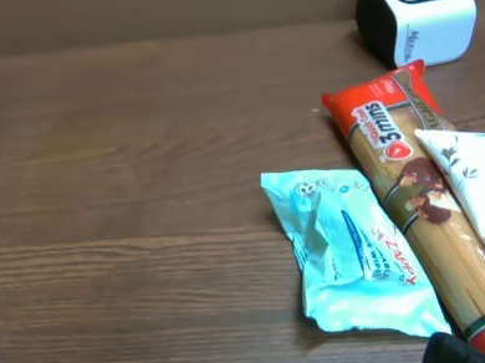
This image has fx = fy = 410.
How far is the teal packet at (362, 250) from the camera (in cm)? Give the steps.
Physical span ≈ 6.7 cm
Opposite edges: (301, 271), (404, 237)
Apparent span = √((404 − 301)² + (271 − 237)²) = 108 px
Distance = focal length × physical span ÷ apparent span = 410 × 6.7 ÷ 108 = 25.4 cm
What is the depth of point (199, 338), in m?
0.248
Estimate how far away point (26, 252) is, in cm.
31.2
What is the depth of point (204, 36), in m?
0.568
